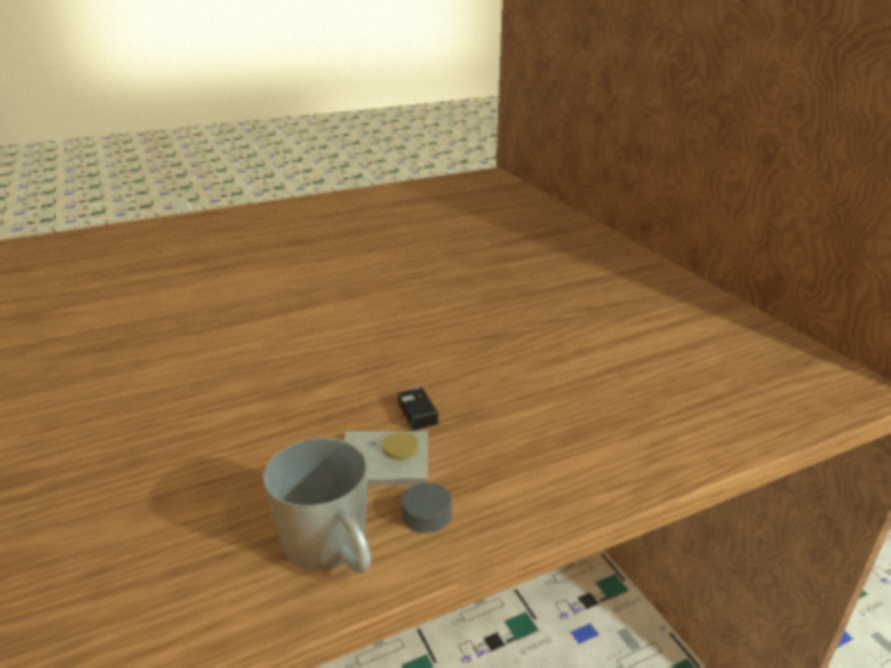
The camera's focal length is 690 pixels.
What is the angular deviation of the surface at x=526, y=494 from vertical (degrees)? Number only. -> 90
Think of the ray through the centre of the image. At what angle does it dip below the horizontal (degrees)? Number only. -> 30
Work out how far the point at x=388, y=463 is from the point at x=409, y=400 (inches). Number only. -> 3.7
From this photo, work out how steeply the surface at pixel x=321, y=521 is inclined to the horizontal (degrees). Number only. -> 87
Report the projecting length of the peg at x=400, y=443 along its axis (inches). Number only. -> 0.3
